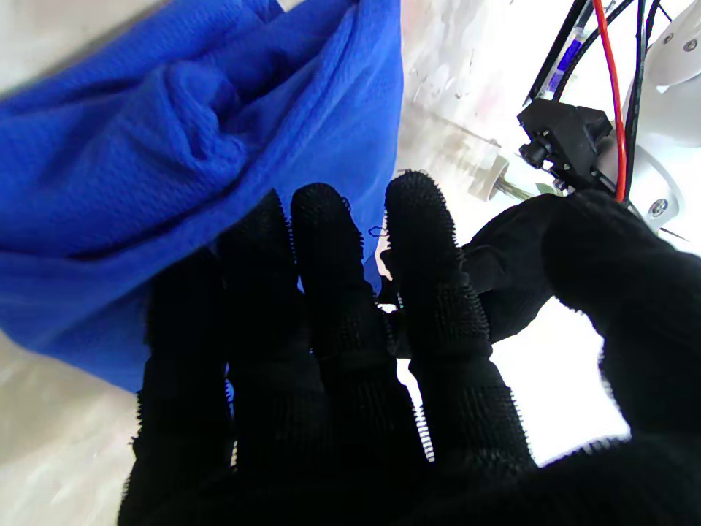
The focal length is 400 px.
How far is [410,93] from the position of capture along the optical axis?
11.88 inches

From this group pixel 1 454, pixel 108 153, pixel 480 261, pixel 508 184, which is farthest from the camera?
pixel 508 184

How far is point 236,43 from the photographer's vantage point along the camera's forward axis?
11.7 cm

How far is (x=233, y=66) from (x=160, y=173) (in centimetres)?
4.5

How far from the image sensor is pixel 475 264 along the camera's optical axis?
0.237 metres

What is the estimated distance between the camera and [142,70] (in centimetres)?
10.7

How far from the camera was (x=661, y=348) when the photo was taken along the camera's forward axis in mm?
58

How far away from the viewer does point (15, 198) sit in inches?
3.42

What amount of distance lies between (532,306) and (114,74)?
0.772 ft

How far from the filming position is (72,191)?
0.286 feet

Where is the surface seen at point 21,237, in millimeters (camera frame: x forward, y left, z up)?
(90, 72, 6)

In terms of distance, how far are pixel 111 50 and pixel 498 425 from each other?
0.421 ft

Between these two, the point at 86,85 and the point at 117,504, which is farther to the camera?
the point at 117,504

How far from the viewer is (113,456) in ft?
0.702

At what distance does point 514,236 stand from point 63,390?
238 mm

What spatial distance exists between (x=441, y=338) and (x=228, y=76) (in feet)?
0.301

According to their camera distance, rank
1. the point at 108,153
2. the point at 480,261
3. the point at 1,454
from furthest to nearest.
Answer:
the point at 480,261
the point at 1,454
the point at 108,153

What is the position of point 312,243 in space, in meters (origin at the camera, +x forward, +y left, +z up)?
(0.103, 0.009, 0.005)

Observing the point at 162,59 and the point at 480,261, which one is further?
the point at 480,261

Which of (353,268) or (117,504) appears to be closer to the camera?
(353,268)

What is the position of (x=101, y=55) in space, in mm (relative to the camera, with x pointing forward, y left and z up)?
(101, 62, 52)

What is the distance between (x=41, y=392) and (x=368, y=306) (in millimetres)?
132

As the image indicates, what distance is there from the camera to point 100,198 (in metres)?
0.088
